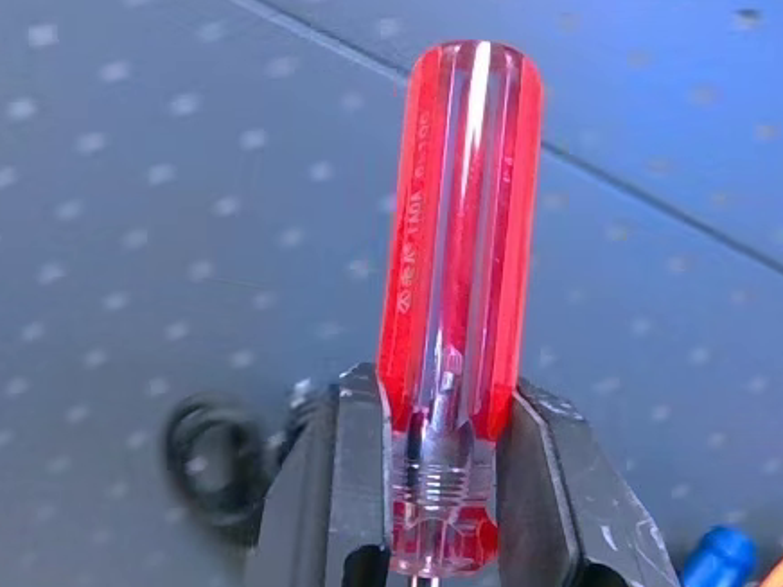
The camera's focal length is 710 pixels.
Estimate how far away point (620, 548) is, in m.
0.08
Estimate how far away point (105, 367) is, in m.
0.26
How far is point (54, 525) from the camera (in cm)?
28.9
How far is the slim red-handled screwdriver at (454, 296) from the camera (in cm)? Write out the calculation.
True span ≈ 9.1 cm
Endpoints: (425, 578), (482, 42)
Span in pixels = √((482 − 425)² + (578 − 42)²) = 539 px
Distance = focal length × true span / span in pixels = 710 × 9.1 / 539 = 12.0 cm
